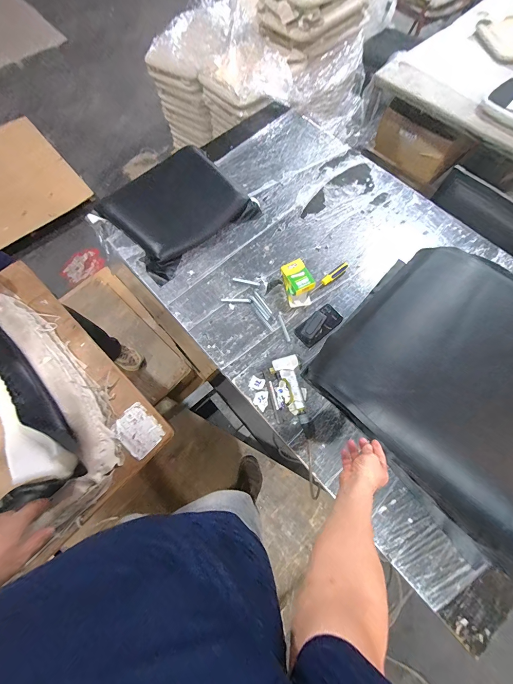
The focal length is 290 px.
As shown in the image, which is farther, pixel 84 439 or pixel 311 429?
pixel 311 429

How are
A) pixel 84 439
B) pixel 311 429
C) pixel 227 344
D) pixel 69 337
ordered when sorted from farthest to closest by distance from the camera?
pixel 227 344 → pixel 311 429 → pixel 69 337 → pixel 84 439

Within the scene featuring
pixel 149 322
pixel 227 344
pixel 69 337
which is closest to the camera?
pixel 69 337

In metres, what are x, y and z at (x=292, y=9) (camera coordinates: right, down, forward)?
(0.163, -1.516, 1.339)

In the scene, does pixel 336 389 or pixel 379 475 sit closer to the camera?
pixel 379 475

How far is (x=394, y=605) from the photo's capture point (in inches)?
50.68

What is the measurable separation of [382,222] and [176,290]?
2.755 ft

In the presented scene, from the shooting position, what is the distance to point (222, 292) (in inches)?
41.80

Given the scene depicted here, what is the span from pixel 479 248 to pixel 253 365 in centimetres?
93.5

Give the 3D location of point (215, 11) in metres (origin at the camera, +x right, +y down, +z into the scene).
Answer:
(-0.230, -1.858, 1.651)

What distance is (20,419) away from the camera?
1.802ft

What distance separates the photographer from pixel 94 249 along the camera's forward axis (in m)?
2.05

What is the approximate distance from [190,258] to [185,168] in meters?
0.40

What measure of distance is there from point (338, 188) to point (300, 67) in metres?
0.81

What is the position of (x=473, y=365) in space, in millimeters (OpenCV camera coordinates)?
(544, 60, 737)

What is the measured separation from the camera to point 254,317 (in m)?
1.02

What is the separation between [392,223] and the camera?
114.3 centimetres

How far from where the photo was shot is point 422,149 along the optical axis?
6.253 ft

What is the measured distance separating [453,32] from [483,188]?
4.513ft

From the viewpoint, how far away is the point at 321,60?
1.49 metres

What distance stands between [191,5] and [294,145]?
4.163ft

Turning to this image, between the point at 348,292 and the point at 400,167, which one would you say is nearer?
the point at 348,292

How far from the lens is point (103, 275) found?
185.8cm
